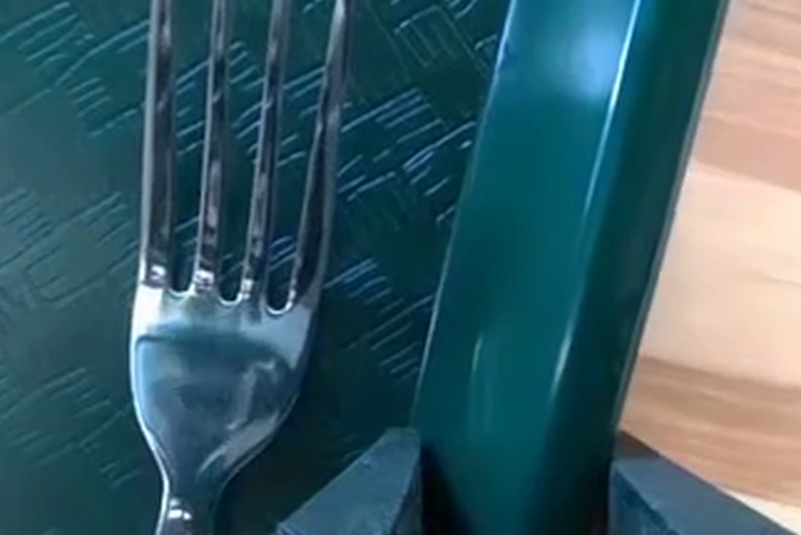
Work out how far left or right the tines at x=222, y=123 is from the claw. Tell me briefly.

It's 4.1 cm left.

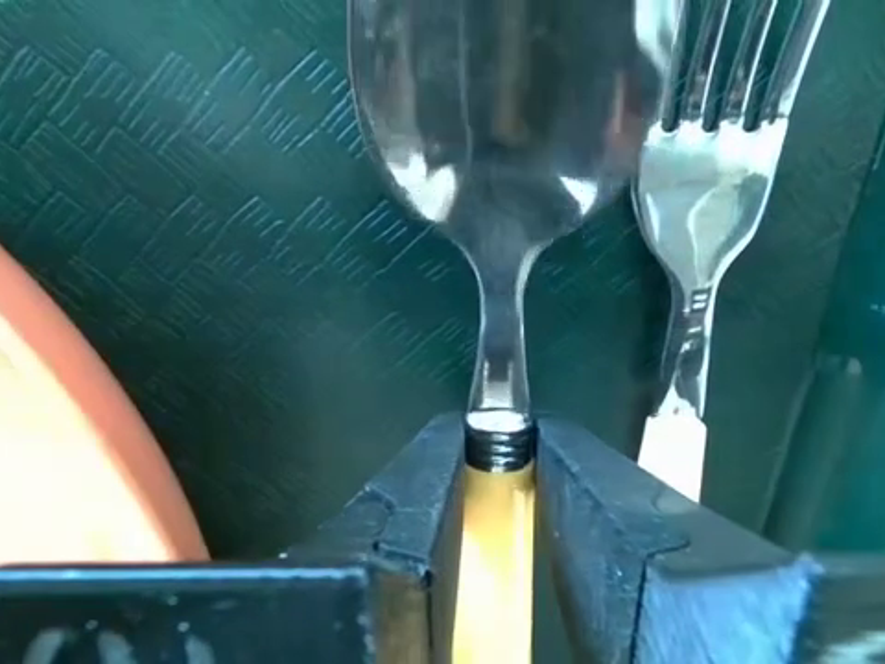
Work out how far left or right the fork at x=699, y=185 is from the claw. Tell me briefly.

It's 3.2 cm right.

